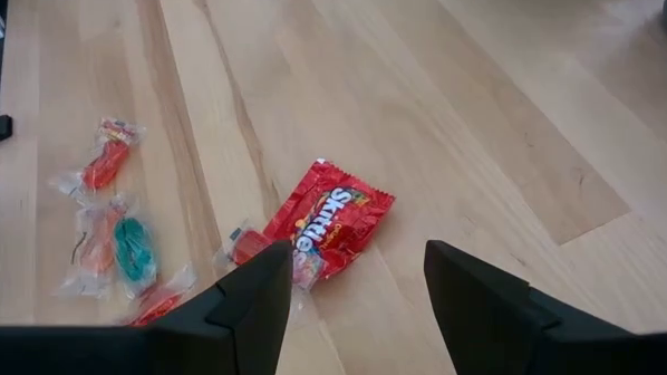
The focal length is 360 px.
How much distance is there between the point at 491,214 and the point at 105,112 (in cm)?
33.1

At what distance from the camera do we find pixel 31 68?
0.374 m

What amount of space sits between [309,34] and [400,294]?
23.7 cm

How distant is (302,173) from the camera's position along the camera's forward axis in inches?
10.11

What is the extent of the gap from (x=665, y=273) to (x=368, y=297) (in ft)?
0.515

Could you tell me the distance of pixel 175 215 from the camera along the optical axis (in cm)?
25.9

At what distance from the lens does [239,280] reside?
7.5cm

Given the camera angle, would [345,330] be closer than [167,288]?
Yes

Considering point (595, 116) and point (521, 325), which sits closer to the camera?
point (521, 325)

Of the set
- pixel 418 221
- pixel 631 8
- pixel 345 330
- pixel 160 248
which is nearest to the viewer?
pixel 345 330

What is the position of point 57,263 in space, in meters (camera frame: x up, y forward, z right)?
(-0.056, 0.258, -0.202)

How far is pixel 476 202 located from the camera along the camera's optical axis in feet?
0.742

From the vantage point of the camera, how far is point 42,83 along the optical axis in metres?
0.360

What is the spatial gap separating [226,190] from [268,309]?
0.198 m

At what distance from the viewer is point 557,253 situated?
20.4cm

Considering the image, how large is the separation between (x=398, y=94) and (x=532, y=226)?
131 millimetres

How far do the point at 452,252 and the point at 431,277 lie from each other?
0.036ft

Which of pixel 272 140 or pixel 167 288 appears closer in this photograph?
pixel 167 288

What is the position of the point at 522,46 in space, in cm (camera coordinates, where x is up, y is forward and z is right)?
(10.8, 27.6, 14.4)

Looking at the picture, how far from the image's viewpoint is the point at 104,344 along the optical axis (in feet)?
0.111

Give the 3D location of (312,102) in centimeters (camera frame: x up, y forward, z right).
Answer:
(6.7, 28.6, -1.6)

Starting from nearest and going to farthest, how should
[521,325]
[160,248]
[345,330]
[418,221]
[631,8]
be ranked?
[521,325] → [345,330] → [418,221] → [160,248] → [631,8]

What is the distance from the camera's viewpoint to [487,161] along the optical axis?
238 mm
